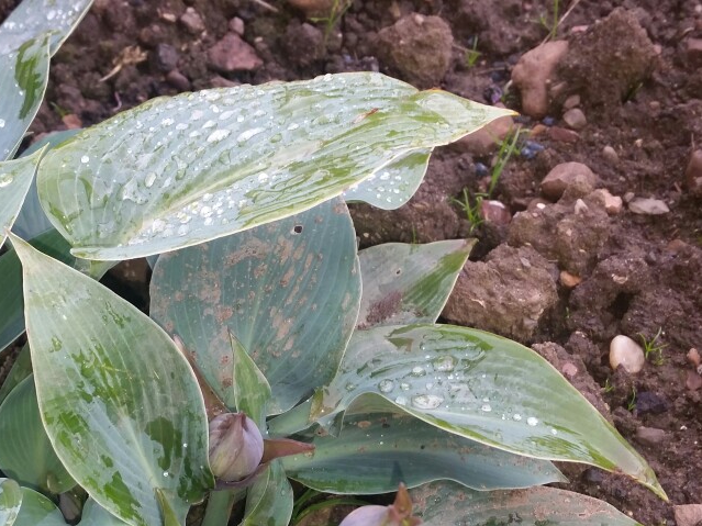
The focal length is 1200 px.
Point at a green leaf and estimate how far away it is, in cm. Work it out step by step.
Pixel: (236, 158)
Edge pixels: (45, 204), (503, 112)
Size in the image = √((503 - 45)² + (204 - 112)²) = 467 px
Actual size ≈ 15.0 cm
Distance from the camera = focal length · actual size / size in the image = 1200 · 15.0 / 467 = 38.5 cm
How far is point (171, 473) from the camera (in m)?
0.40
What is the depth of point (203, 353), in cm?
44.1
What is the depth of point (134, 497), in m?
0.38
